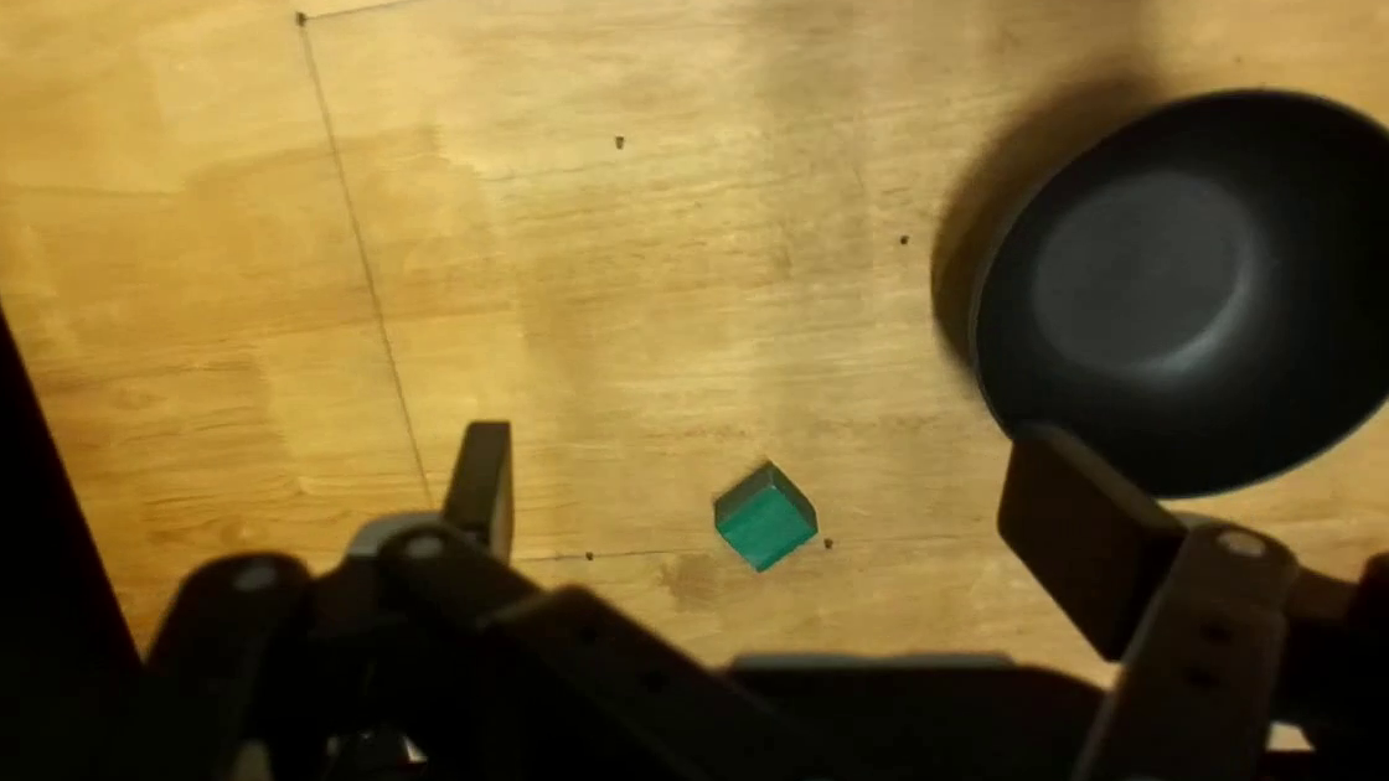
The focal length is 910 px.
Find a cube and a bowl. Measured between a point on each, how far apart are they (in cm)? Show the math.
Cube: pixel (767, 520), depth ~ 54.5 cm
Bowl: pixel (1189, 285), depth ~ 45.7 cm
Difference across the image ~ 23.4 cm
Depth difference = 54.5 - 45.7 = 8.8 cm
Straight-line distance = sqrt(difference across the image**2 + depth difference**2) = sqrt(23.4**2 + 8.8**2) = 25.0 cm
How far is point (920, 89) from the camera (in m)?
0.460
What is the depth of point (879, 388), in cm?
52.1
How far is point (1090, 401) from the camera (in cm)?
48.0
